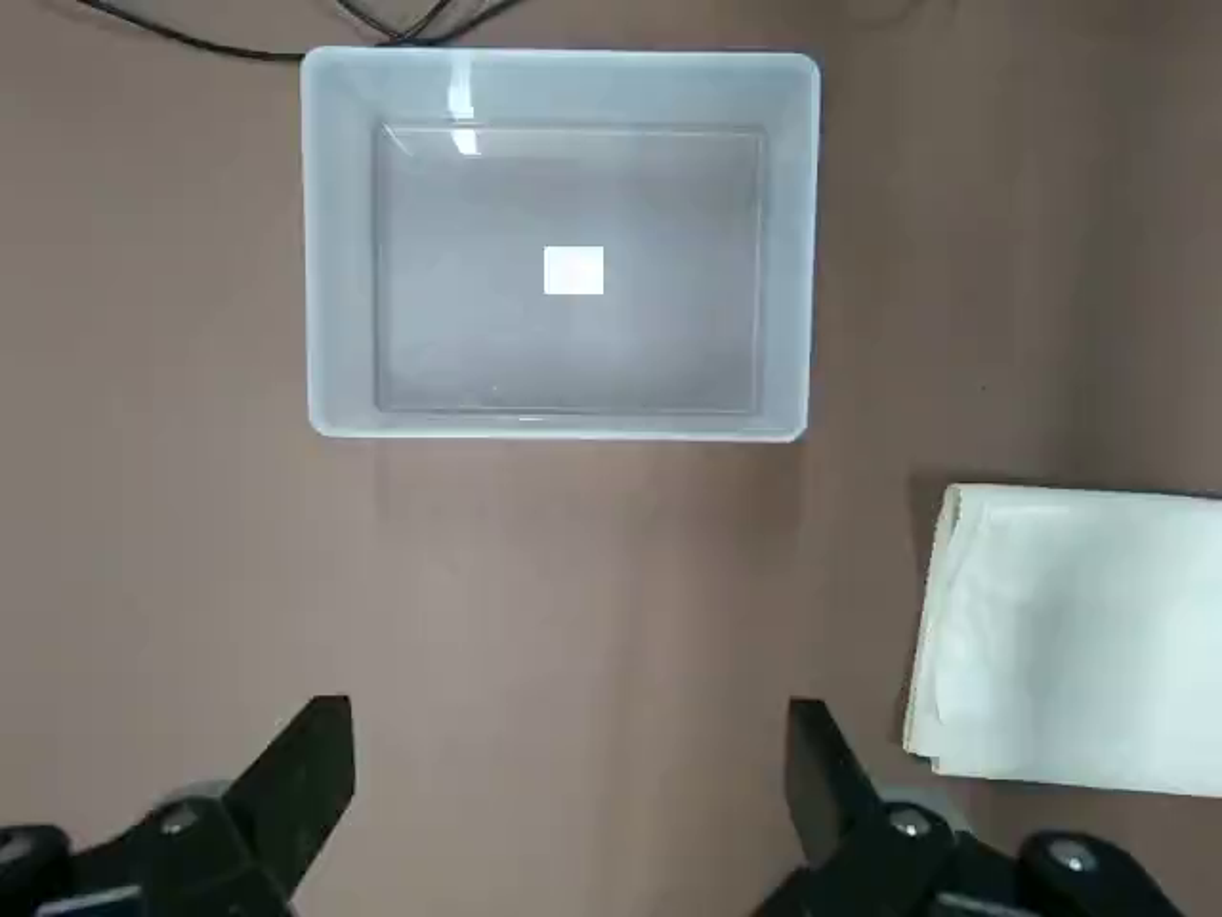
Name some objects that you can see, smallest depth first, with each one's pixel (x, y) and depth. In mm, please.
clear plastic bin: [610, 245]; 566 mm
folded white cloth: [1068, 637]; 581 mm

